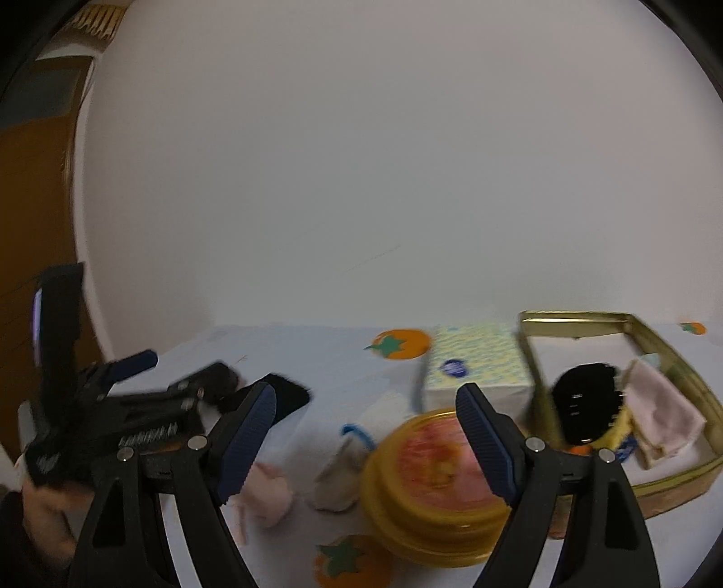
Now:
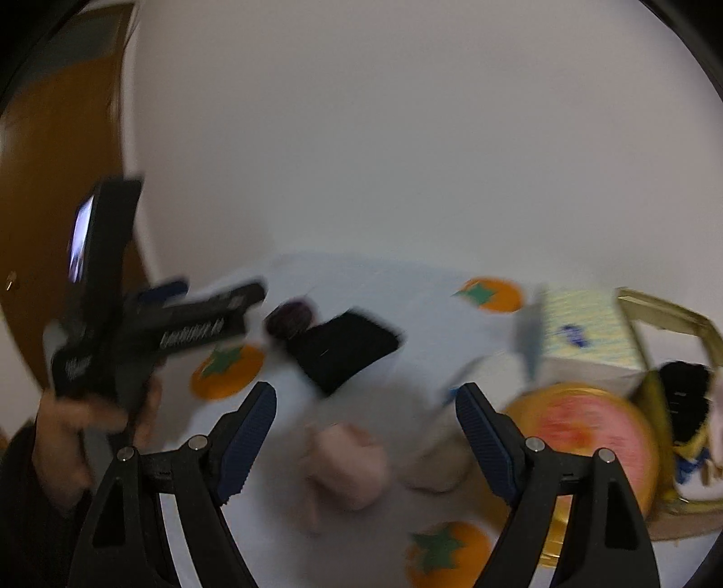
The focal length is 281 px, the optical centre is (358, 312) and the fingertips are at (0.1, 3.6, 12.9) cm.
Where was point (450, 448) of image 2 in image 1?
[342, 474]
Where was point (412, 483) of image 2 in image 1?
[315, 505]
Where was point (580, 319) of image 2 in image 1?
[468, 351]
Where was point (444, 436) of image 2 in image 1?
[338, 465]
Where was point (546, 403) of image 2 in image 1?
[414, 429]
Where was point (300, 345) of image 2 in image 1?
[228, 405]
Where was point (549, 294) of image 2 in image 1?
[440, 335]
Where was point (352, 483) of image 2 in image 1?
[264, 507]
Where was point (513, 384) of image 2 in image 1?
[401, 417]
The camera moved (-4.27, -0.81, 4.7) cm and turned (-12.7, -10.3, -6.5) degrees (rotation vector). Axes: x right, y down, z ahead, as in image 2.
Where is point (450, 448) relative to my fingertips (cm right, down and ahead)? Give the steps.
In image 1: (342, 474)
Lens distortion: too large to triangulate
Depth ~ 14.4 cm
Right of the camera ~ 5.3 cm
Down from the camera ~ 7.9 cm
Offset = (right, down, depth) - fingertips = (5.3, 7.9, 14.4) - (0.1, 3.6, 12.9) = (5.2, 4.3, 1.5) cm
Is that point where the fingertips would close? no
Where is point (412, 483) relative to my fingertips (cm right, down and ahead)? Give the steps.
In image 1: (315, 505)
Lens distortion: too large to triangulate
Depth ~ 14.2 cm
Right of the camera ~ 3.2 cm
Down from the camera ~ 10.1 cm
Offset = (right, down, depth) - fingertips = (3.2, 10.1, 14.2) - (0.1, 3.6, 12.9) = (3.1, 6.5, 1.3) cm
Is that point where the fingertips would close? no
